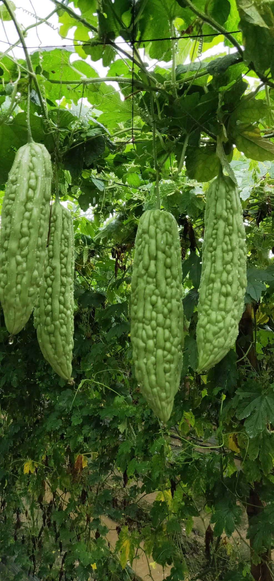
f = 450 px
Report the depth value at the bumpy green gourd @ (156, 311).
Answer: 57.3 centimeters
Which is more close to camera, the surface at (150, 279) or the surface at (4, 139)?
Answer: the surface at (150, 279)
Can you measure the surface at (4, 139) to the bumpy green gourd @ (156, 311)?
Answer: 39.9 centimeters
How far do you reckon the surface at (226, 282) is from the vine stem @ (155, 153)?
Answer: 21.2 centimeters
